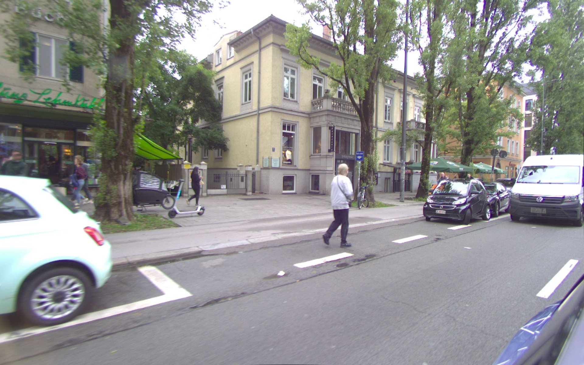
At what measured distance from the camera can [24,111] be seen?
1175cm

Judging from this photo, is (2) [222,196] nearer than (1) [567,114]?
Yes

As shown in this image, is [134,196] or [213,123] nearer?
[134,196]

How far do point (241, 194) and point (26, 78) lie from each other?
530 inches

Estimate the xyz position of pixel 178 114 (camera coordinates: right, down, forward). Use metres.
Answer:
(-8.13, -4.59, 22.40)

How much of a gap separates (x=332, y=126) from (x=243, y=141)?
6457 millimetres

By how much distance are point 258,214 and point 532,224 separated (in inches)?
367

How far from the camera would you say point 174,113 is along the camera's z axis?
22.1 m

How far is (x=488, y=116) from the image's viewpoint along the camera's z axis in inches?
830

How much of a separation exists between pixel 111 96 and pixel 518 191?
44.9 feet

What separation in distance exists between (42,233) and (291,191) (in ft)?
58.5

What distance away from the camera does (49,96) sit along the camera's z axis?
483 inches

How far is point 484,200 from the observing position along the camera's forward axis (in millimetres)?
11165

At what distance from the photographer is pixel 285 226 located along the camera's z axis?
8702 mm

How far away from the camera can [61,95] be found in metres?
12.5

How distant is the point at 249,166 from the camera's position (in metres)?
18.4

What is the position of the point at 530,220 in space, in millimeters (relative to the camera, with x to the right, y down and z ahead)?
(8856, 1470, 11008)

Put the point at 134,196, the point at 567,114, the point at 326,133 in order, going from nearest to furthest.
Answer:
the point at 134,196
the point at 326,133
the point at 567,114

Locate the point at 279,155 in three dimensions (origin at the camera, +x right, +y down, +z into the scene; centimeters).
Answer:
(-55, -148, 1998)

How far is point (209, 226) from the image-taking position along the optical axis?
8.40 meters

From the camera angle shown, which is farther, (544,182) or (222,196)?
(222,196)

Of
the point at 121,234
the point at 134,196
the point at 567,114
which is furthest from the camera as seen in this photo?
the point at 567,114

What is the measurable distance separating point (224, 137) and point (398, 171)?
1494 cm
